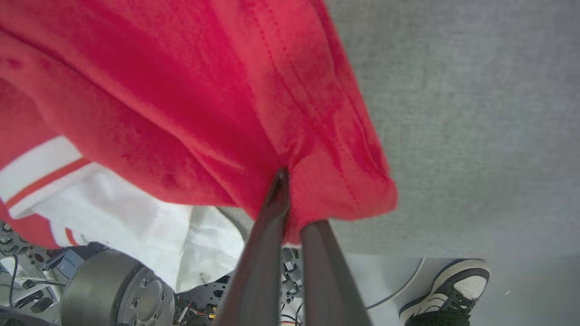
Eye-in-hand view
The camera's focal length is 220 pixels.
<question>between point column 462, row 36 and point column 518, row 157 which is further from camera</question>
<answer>Point column 518, row 157 is farther.</answer>
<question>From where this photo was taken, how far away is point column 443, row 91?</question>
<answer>9 cm, roughly.</answer>
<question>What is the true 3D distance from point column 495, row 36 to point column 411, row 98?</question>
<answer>My estimate is 4 cm.</answer>
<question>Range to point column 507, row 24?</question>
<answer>Close to 8 cm.</answer>
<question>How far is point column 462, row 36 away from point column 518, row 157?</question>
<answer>~7 cm</answer>
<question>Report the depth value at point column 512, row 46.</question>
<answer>About 8 cm.</answer>
